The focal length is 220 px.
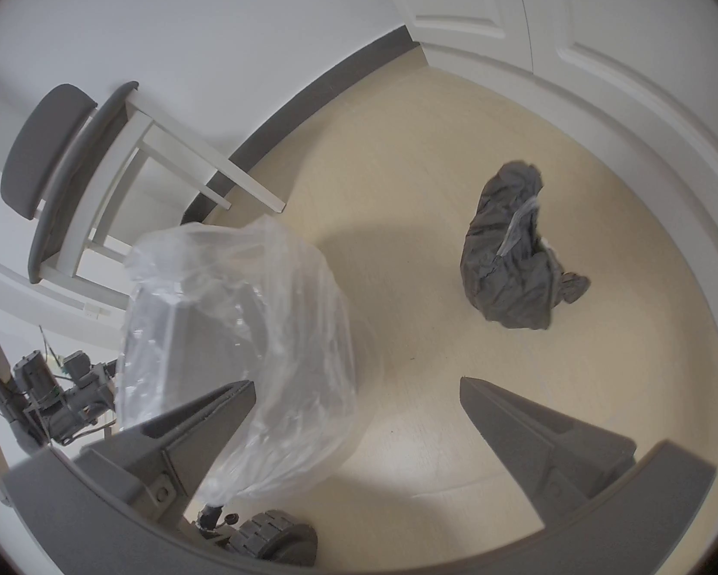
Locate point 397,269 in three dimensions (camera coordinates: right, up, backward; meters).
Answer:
(0.055, 0.025, -0.317)

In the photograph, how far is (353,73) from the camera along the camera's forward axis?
1.837 feet

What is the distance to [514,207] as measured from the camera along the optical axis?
110 mm

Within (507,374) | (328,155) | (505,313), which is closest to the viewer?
(505,313)

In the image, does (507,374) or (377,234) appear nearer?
(507,374)

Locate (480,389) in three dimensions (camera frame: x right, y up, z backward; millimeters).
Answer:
(49, -42, -80)

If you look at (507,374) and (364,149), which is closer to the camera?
(507,374)

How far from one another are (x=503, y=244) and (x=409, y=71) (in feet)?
2.329

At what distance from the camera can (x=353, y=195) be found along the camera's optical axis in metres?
0.409

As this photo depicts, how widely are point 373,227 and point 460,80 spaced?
438 millimetres

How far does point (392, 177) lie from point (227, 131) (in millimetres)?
666

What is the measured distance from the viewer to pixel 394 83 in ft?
1.603

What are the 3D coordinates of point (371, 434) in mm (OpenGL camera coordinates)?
(16, -191, -261)

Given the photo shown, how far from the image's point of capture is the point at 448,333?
256mm

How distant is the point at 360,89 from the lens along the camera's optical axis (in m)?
0.565

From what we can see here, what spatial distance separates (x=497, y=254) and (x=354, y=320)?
235mm

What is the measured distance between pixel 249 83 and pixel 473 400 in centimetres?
89.7

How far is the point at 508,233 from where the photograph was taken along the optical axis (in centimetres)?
11.2

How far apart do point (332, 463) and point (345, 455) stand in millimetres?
28

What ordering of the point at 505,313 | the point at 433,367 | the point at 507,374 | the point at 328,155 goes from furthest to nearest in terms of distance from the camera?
1. the point at 328,155
2. the point at 433,367
3. the point at 507,374
4. the point at 505,313

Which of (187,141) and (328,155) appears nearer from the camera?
(187,141)

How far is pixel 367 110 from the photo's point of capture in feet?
1.630

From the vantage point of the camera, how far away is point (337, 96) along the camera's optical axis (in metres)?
0.620
